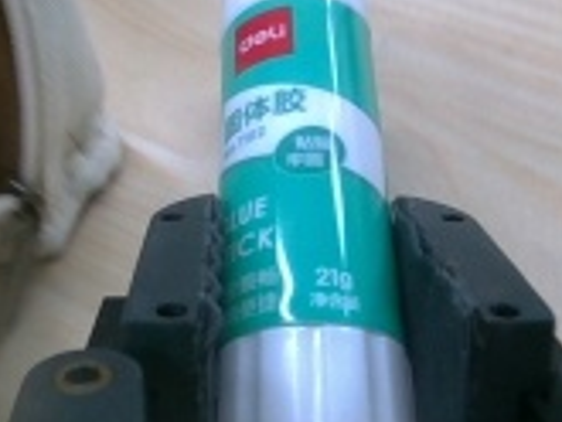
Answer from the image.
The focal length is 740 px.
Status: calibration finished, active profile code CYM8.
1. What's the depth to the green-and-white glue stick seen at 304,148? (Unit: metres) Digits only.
0.103
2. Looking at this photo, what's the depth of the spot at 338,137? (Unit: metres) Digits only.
0.107
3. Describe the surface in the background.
Light wood-grain surface
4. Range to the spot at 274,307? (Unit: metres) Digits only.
0.090
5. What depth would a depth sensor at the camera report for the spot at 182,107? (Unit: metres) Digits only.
0.178
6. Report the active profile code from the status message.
CYM8
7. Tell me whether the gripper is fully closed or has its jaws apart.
The gripper is partly open, with its jaws apart on either side of an object.
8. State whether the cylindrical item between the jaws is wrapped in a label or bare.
It is wrapped in a printed label, with a bare silvery section at its lower end.
